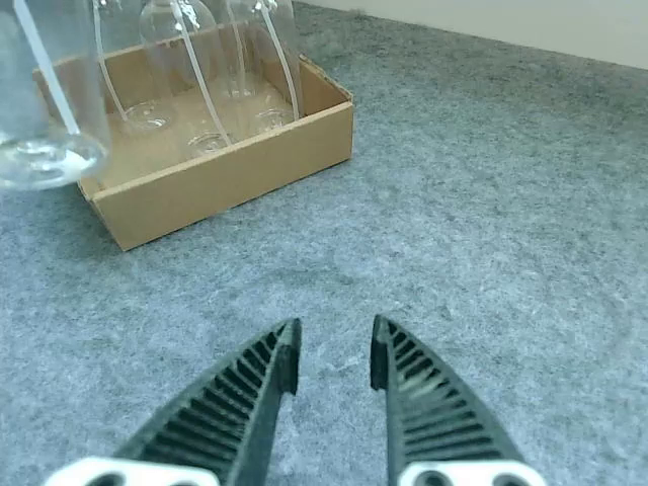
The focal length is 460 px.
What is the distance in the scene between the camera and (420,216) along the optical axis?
263 millimetres

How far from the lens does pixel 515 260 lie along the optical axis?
240mm

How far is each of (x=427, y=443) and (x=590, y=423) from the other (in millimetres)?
137

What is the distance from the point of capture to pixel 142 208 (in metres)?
0.238

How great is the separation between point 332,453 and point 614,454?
109mm

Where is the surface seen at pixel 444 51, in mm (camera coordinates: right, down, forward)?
(93, -164, 390)

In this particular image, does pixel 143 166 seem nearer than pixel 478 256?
No

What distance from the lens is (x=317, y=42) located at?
41.0 centimetres

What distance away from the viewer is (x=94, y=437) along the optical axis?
185 millimetres

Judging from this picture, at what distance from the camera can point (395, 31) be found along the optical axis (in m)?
0.417

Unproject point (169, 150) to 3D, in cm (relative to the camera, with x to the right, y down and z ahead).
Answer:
(-11.1, -6.2, 30.7)

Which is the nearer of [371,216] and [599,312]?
[599,312]

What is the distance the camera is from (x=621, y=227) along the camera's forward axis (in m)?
0.253

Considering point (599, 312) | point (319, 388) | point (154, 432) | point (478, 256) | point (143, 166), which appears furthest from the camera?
point (143, 166)

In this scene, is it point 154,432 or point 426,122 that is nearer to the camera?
point 154,432

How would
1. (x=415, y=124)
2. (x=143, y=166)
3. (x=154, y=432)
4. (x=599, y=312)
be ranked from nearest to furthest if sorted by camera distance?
(x=154, y=432) < (x=599, y=312) < (x=143, y=166) < (x=415, y=124)

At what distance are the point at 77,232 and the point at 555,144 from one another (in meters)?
0.301

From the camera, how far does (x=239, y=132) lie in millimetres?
318

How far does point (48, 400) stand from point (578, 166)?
0.313m

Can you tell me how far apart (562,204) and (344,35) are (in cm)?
25.5

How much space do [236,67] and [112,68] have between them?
0.082m

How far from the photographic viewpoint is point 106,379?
202mm

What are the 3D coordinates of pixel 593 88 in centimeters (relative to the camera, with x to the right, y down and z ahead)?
(19.4, -11.6, 34.4)
